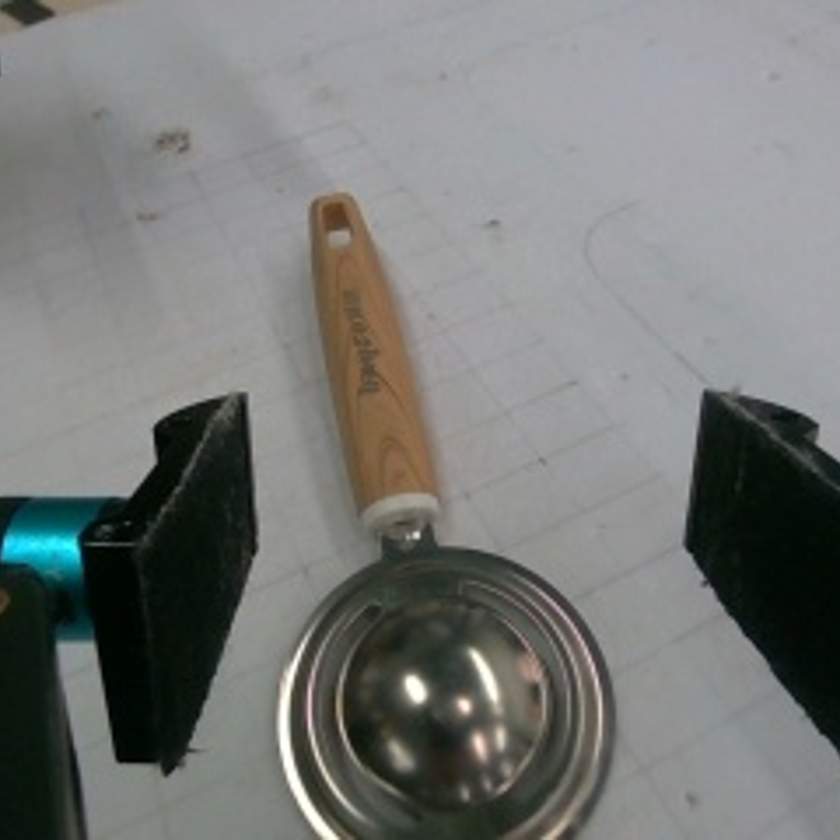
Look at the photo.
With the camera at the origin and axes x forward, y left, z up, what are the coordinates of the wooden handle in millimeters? (202, 5, 4)
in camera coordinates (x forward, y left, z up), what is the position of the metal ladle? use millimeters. (163, -10, -62)
